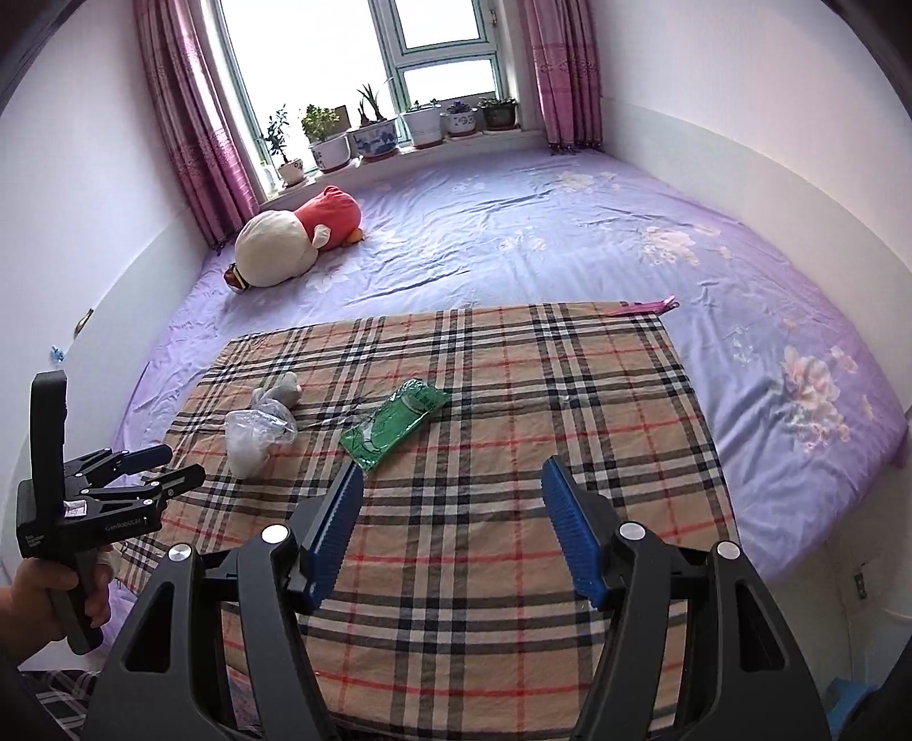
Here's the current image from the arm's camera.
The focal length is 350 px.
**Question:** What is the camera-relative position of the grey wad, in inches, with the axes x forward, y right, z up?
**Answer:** (12.0, -6.4, -0.6)

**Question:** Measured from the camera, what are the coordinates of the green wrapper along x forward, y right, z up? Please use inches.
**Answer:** (10.7, -1.9, -1.4)

